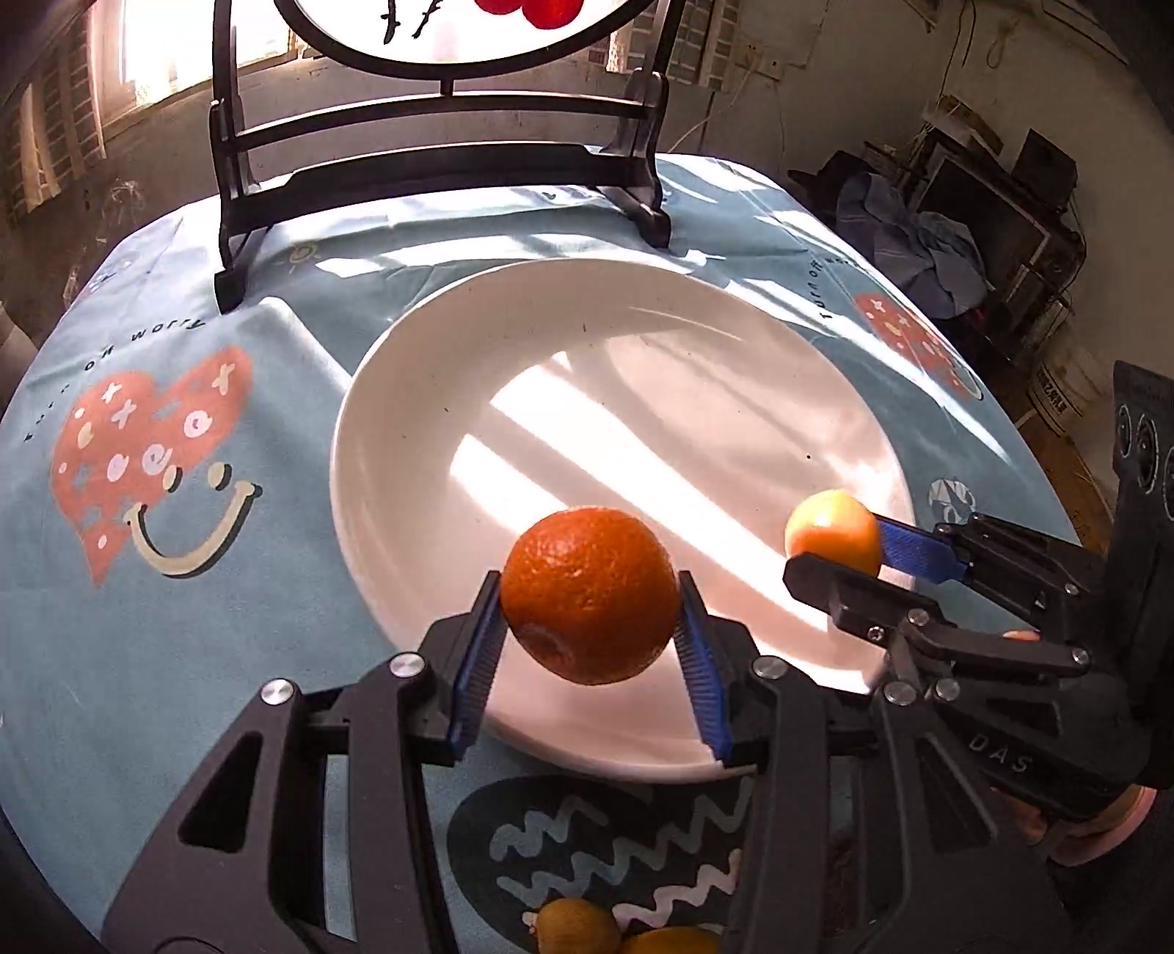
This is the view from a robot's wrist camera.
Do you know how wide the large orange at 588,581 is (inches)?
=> 1.6in.
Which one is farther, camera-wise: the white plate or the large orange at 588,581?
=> The white plate.
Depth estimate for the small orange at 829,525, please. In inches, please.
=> 5.2in.
